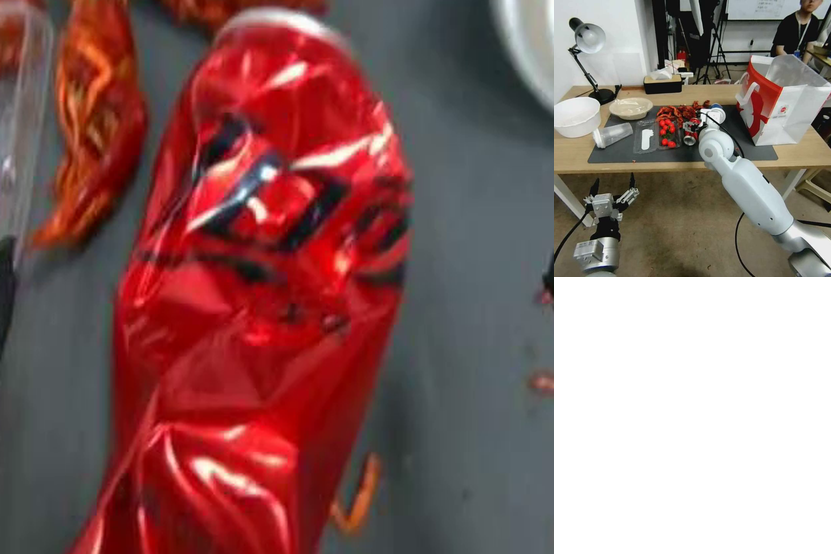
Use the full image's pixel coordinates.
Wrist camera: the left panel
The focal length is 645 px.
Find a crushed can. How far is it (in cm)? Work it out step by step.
Location: (250, 335)
Opposite edges: (114, 328), (367, 404)
Apparent size = √((367 - 114)² + (404 - 328)²) = 264 px
Actual size ≈ 6.1 cm
Depth = focal length · actual size / apparent size = 645 · 6.1 / 264 = 14.9 cm
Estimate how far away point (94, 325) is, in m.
0.199
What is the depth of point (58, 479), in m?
0.179
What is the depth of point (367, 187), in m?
0.164
